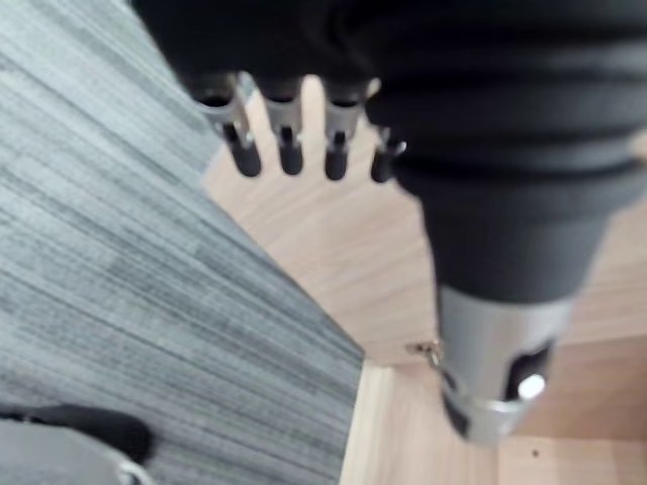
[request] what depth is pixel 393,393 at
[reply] 49.3 cm
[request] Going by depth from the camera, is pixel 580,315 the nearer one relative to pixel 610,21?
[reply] no
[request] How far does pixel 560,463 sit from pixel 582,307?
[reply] 44.7 cm
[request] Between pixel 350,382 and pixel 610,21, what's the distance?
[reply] 55.6 cm
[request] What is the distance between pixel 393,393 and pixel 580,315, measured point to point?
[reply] 30.0 cm
